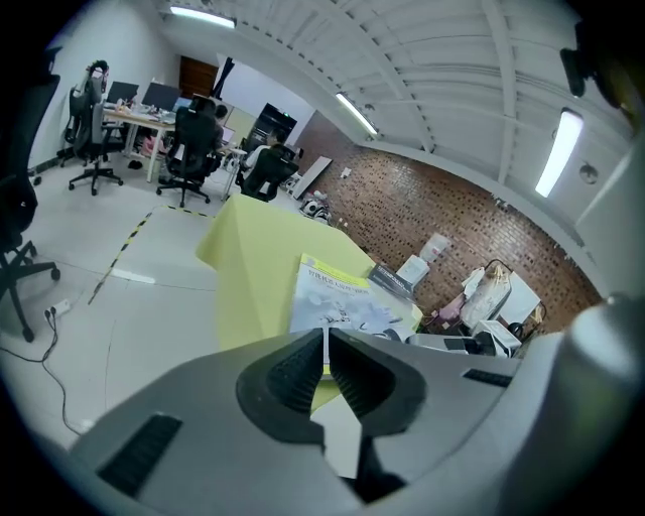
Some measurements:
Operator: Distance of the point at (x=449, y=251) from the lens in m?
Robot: Approximately 2.08 meters.
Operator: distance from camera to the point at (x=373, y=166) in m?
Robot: Approximately 3.50 meters.
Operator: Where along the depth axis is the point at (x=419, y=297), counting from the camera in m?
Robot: Approximately 2.29 meters.
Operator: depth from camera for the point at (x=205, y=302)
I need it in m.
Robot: Approximately 0.82 meters.
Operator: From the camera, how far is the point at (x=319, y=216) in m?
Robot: Approximately 2.78 meters.
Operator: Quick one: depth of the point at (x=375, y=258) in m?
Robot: Approximately 2.72 meters.
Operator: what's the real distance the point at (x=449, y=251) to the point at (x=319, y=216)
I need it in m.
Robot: Approximately 2.34 meters.
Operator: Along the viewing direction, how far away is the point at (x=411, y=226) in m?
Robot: Approximately 2.62 meters.
